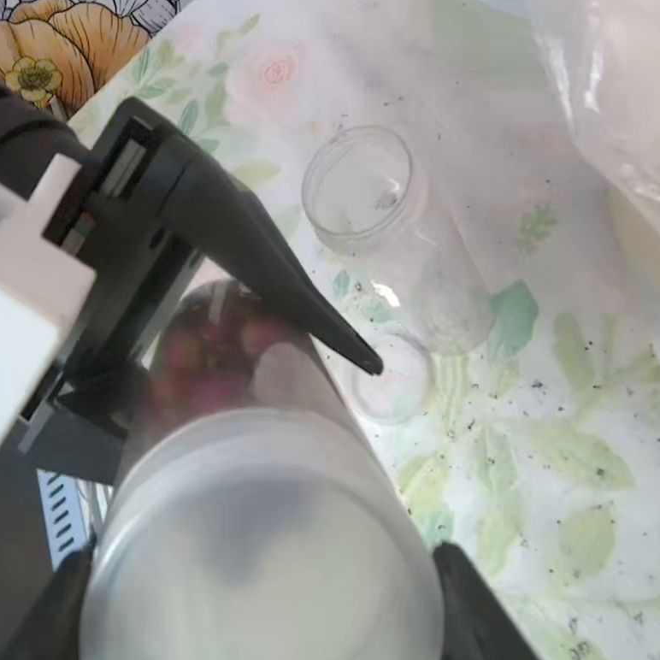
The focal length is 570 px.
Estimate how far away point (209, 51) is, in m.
0.603
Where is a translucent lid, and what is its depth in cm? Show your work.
Pixel: (262, 606)
Opposite edges: (93, 572), (434, 572)
Span in pixels = 434 − 93 = 341 px
Real span ≈ 4.6 cm
Depth = focal length × real span / span in pixels = 570 × 4.6 / 341 = 7.7 cm
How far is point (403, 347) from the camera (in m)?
0.390
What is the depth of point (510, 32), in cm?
43.2
